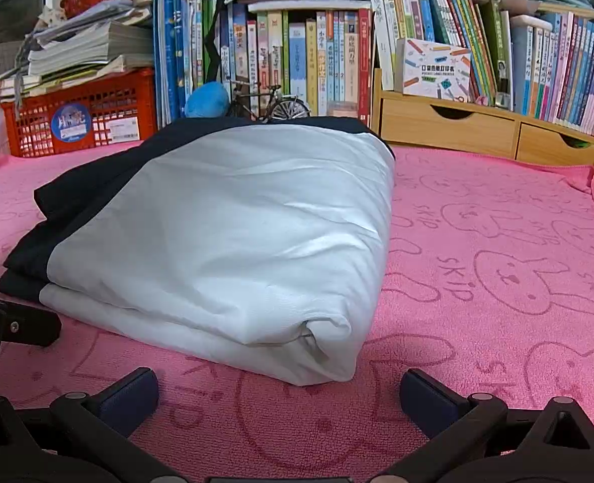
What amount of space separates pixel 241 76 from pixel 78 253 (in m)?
0.49

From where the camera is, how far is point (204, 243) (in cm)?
18.5

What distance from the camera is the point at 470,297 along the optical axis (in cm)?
20.4

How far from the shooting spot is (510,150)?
0.54 meters

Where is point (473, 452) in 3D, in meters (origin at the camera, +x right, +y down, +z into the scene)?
(0.038, 0.043, 0.064)

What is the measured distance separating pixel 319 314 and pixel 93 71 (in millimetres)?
540

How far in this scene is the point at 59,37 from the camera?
0.51 m

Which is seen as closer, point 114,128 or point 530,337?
point 530,337

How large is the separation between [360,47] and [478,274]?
43.3 centimetres

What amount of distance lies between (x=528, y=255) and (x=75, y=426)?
30.5 cm

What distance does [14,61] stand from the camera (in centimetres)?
58.1

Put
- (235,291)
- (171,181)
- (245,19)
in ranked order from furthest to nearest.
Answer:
1. (245,19)
2. (171,181)
3. (235,291)

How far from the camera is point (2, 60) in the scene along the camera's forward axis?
1.805 feet

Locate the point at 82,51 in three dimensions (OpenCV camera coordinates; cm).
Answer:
(-32.7, -31.2, 46.9)

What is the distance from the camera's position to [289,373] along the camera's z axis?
14.1 cm

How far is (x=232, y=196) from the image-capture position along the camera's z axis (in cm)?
21.6

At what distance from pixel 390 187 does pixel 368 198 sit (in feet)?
0.22

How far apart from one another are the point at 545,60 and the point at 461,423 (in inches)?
25.83

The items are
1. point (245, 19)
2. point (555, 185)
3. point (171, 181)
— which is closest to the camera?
point (171, 181)

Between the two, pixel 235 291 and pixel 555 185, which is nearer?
pixel 235 291

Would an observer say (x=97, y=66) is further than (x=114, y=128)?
No

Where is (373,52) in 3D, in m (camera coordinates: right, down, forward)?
(0.121, -0.299, 0.531)

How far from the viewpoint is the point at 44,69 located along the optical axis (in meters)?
0.49
